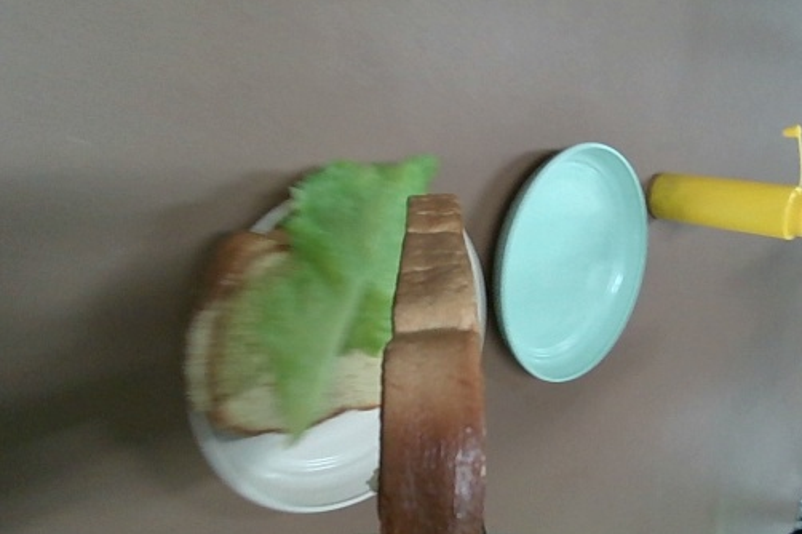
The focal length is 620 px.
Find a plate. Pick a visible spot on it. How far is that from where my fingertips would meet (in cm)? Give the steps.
Where the fingertips would meet: at (439, 511), depth ≈ 16.4 cm
Plate: at (574, 234), depth ≈ 54.0 cm
Forward = object depth - fingertip depth = 54.0 - 16.4 = 37.6 cm
Right of the fingertips ≈ 9.4 cm
Down from the fingertips ≈ -10.0 cm
Total distance = sqrt(forward^2 + right^2 + down^2) = sqrt(37.6^2 + 9.4^2 + (-10.0)^2) = 40.0 cm
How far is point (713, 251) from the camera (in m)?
0.784
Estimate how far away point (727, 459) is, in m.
0.992
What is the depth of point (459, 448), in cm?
10.6
